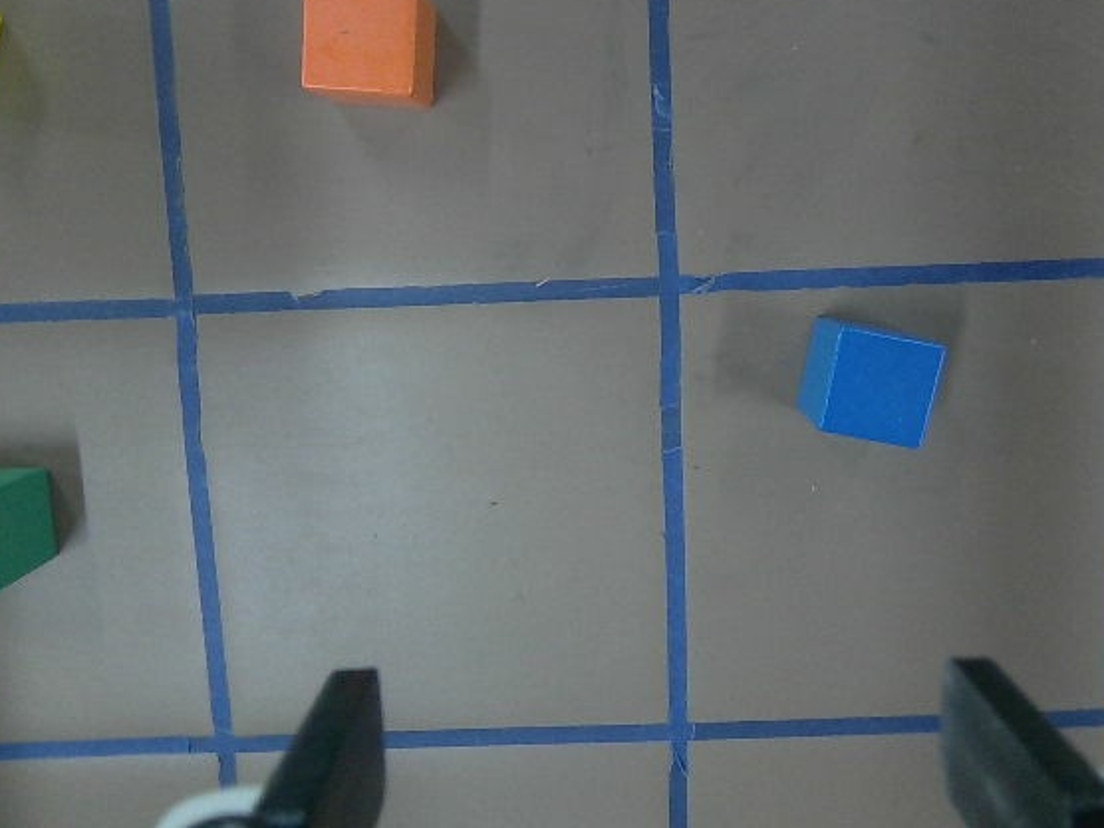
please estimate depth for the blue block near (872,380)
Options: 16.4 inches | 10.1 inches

16.4 inches

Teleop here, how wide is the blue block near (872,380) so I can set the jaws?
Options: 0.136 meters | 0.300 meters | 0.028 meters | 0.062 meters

0.062 meters

